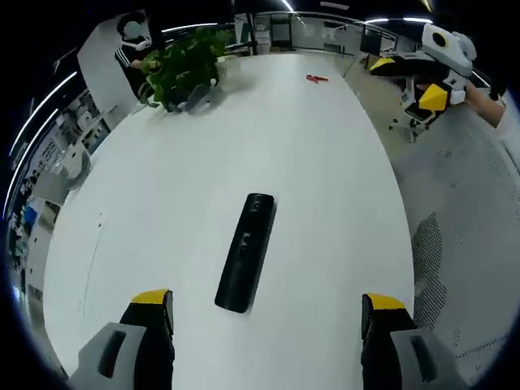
- How distant is the large white oval table seen at x=325, y=162 from the black remote control seen at x=246, y=252? Answer in mm.
- Close to 192 millimetres.
- The black remote control seen at x=246, y=252: how wide? Answer in mm.
- Best guess: 42 millimetres.
- Which one's nearer, the large white oval table seen at x=325, y=162 or the black remote control seen at x=246, y=252?
- The black remote control is in front.
